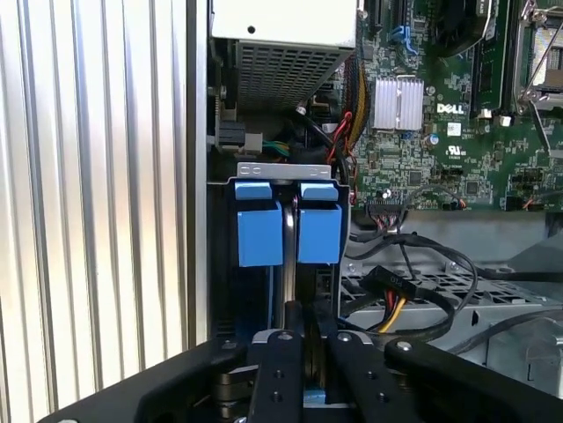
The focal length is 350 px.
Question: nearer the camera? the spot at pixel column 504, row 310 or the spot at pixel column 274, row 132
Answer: The spot at pixel column 504, row 310.

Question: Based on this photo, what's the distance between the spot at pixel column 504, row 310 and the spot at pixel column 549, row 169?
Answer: 17.3 cm.

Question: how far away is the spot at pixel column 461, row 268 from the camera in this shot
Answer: 33.9 cm.

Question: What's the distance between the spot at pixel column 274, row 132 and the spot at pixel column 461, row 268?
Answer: 22.4 cm.

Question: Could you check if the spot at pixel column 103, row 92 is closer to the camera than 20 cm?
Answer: No.

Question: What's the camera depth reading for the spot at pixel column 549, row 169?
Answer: 33.4 cm.

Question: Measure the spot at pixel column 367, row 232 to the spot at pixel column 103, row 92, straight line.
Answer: 26.4 cm.

